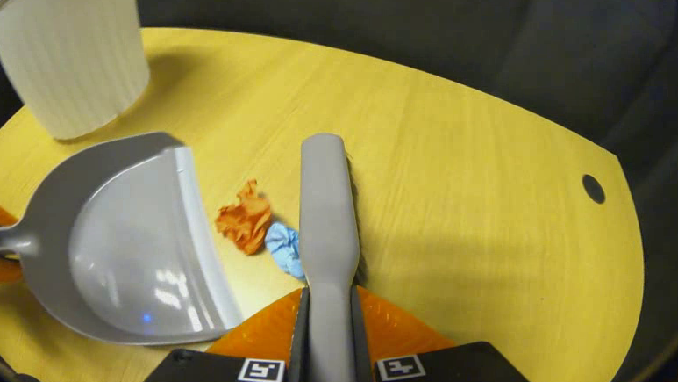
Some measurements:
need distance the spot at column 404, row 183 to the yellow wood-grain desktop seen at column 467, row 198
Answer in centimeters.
approx. 6.5 centimeters
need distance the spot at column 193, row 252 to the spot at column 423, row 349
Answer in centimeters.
approx. 18.3 centimeters
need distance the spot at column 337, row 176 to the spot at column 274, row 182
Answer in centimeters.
approx. 8.0 centimeters
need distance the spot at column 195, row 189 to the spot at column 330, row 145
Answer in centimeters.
approx. 12.8 centimeters
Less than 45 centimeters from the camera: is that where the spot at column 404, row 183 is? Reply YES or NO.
YES
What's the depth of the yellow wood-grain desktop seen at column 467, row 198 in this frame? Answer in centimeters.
approx. 25.1 centimeters
